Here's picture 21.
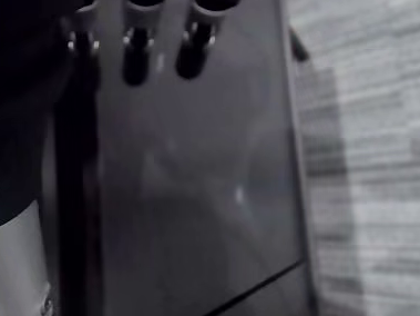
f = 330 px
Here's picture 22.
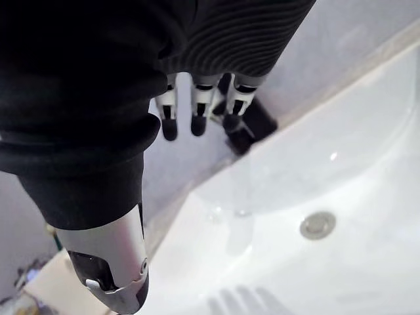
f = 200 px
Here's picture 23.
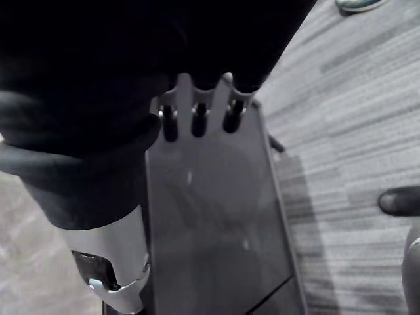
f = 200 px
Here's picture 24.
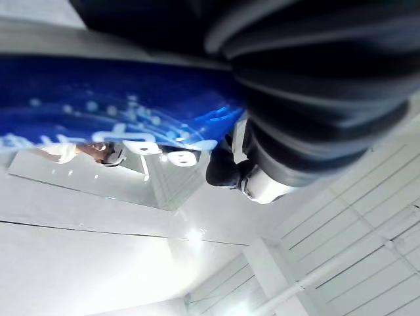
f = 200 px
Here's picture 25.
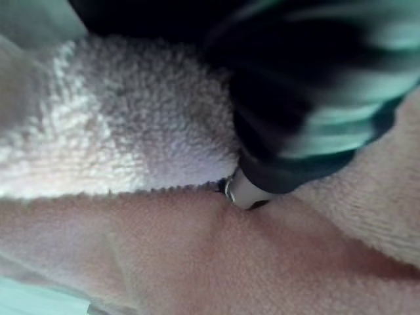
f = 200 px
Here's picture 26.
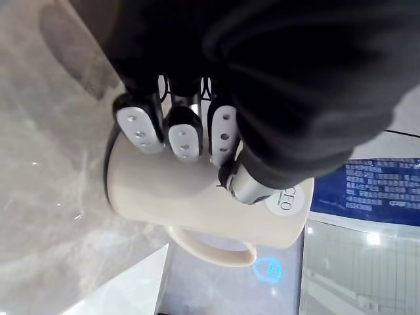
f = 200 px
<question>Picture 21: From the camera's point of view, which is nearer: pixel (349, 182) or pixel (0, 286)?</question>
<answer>Pixel (0, 286).</answer>
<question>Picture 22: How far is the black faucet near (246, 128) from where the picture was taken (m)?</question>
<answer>0.425 meters.</answer>
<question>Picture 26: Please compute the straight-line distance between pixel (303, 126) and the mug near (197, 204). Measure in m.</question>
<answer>0.113 meters.</answer>
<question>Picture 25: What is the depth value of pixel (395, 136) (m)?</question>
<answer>0.086 meters.</answer>
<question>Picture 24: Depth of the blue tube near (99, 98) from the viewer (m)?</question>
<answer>0.064 meters.</answer>
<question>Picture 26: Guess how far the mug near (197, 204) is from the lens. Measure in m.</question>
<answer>0.157 meters.</answer>
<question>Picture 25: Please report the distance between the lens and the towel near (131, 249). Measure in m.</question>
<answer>0.093 meters.</answer>
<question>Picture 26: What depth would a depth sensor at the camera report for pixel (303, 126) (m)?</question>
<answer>0.061 meters.</answer>
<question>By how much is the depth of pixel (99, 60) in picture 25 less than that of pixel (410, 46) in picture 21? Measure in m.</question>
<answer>0.526 meters.</answer>
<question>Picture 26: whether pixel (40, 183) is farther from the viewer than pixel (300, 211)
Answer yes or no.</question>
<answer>No.</answer>
